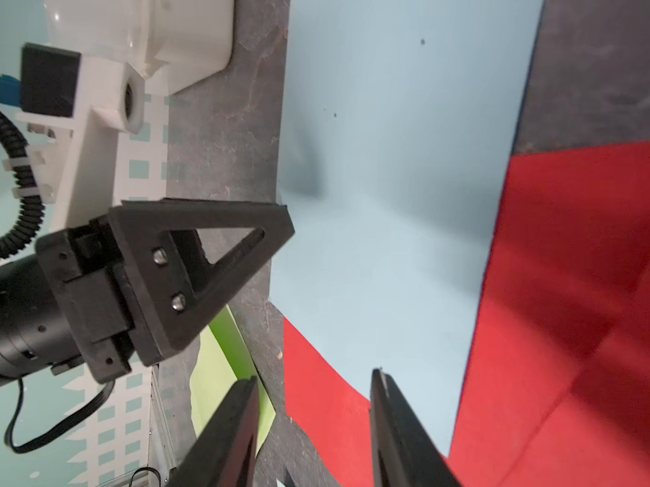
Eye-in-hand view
### Still short of the white lidded box at (x=159, y=13) after the jaws advance 110 mm straight ahead?
A: No B: Yes
B

### Should the end effector go left or right so it's aligned with the white lidded box at (x=159, y=13)?
A: left B: right
A

### In the image from the wrist camera, what shift lines the gripper up on the red paper at (x=594, y=294)?
A: left 78 mm, then up 33 mm B: left 78 mm, then down 33 mm C: right 78 mm, then down 33 mm D: right 78 mm, then up 33 mm
D

